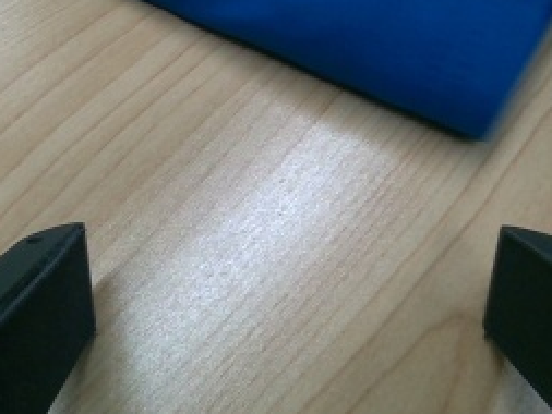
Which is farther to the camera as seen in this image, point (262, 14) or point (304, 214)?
point (262, 14)

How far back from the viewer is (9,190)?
11.3 cm

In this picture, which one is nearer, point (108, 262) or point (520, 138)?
point (108, 262)

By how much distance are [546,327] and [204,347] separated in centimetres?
6.2

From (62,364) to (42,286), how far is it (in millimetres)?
15

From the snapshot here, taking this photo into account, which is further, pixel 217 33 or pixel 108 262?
pixel 217 33

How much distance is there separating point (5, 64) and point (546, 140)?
15.1cm

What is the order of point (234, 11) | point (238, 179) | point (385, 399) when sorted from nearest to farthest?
point (385, 399) → point (238, 179) → point (234, 11)

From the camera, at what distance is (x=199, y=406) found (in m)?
0.091

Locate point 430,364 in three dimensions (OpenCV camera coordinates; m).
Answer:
(0.032, 0.032, 0.098)

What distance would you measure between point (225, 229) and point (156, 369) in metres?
0.035

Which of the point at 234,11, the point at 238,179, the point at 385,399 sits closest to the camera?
the point at 385,399

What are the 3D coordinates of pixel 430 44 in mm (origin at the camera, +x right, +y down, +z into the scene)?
(43, -45, 134)

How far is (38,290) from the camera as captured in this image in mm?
68

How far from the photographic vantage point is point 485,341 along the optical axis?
3.97 inches

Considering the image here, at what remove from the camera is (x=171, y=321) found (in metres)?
0.099

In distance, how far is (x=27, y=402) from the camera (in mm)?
65

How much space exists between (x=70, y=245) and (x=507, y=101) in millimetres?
119

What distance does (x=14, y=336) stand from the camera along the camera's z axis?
6.2 cm

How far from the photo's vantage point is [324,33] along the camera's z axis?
0.438 feet

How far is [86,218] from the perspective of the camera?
0.110 metres

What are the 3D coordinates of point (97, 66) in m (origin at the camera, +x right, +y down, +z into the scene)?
(-0.052, -0.041, 0.134)
